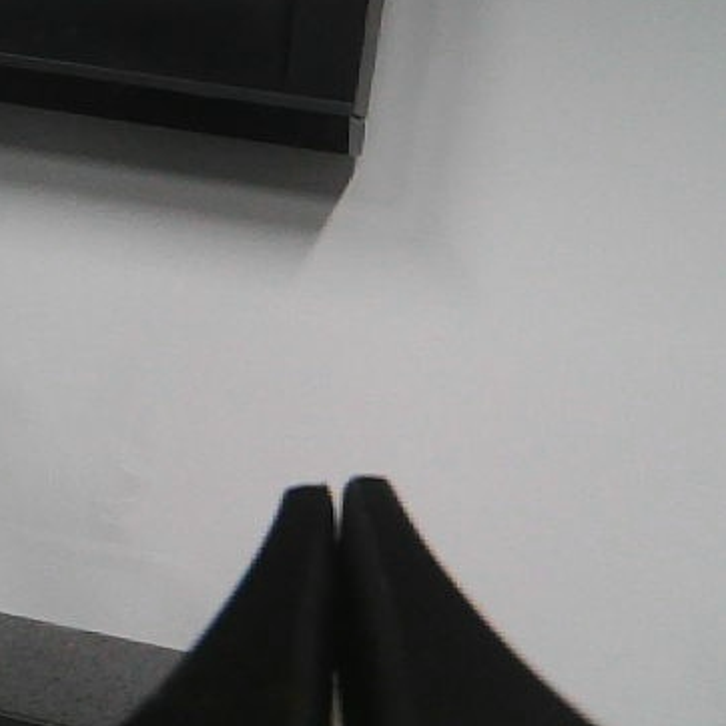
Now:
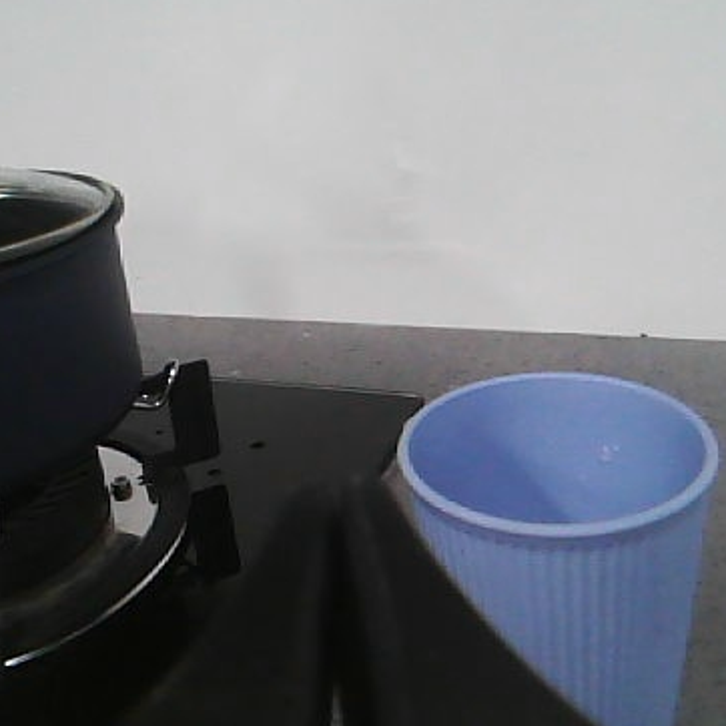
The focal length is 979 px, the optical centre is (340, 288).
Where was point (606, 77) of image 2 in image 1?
[333, 427]
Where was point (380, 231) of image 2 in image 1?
[90, 530]
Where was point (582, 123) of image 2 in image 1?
[305, 464]
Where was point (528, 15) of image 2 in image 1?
[273, 356]
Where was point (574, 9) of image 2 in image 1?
[314, 361]
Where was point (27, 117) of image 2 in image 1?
out of view
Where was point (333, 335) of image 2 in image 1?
[16, 635]
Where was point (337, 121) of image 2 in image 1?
[71, 413]
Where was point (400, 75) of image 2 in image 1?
[143, 383]
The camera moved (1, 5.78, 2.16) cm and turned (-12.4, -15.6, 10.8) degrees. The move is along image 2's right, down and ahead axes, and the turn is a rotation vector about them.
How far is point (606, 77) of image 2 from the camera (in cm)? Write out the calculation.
Same point in image 1: (333, 427)
Lens distortion: small
With the camera's turn undone = (333, 427) rotated by (12.4, 15.6, -10.8) degrees = (611, 188)
Shift in y = 188 - 77 = 111 px
Pixels from centre = 188 - 288 = -100 px
Depth = (focal length · move down - pixels from centre · move ahead) / shift = (979 · 5.78 - (-100) · 2.16) / 111 = (5658.62 - (-216)) / 111 = 5874.62 / 111 = 52.9 cm
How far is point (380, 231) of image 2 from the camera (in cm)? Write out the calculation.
Same point in image 1: (90, 530)
Lens distortion: small
With the camera's turn undone = (90, 530) rotated by (12.4, 15.6, -10.8) degrees = (392, 325)
Shift in y = 325 - 231 = 94 px
Pixels from centre = 325 - 288 = 37 px
Depth = (focal length · move down - pixels from centre · move ahead) / shift = (979 · 5.78 - 37 · 2.16) / 94 = (5658.62 - 79.92) / 94 = 5578.7 / 94 = 59.3 cm
